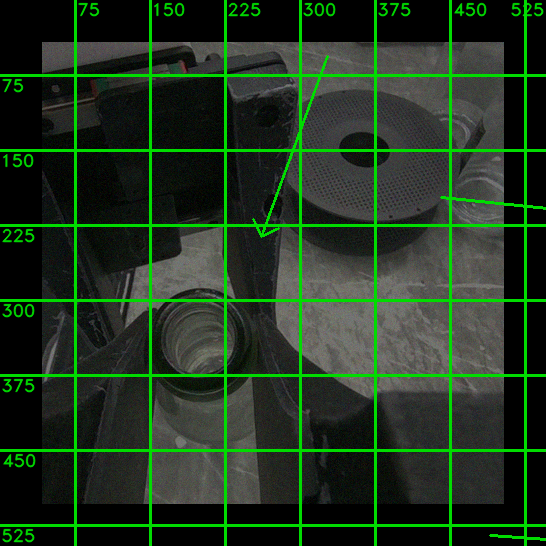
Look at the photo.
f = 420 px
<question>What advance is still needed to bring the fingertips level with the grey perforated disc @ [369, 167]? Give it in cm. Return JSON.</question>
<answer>{"estimate_cm": 31.0}</answer>
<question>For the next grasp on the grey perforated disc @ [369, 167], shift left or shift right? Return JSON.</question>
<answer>{"estimate": "right"}</answer>
